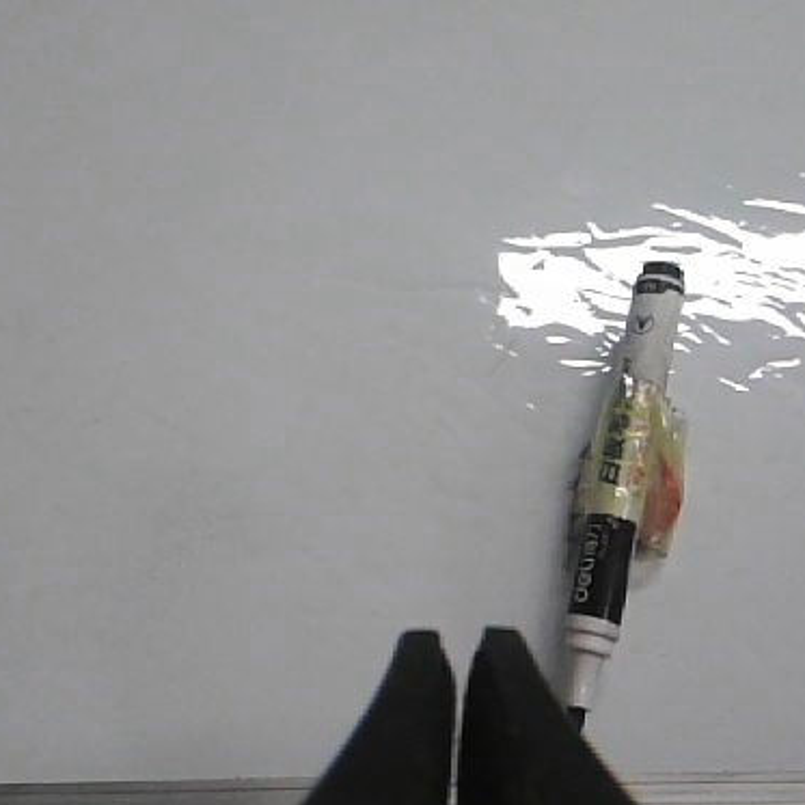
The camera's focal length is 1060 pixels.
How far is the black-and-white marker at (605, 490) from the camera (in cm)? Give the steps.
Actual span ≈ 1.8 cm
Endpoints: (581, 485), (644, 498)
Apparent span = √((644 - 581)² + (498 - 485)²) = 64 px
Depth = focal length · actual span / apparent span = 1060 · 1.8 / 64 = 29.8 cm
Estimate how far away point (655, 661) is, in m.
0.297
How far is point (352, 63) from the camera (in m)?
0.373
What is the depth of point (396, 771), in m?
0.083
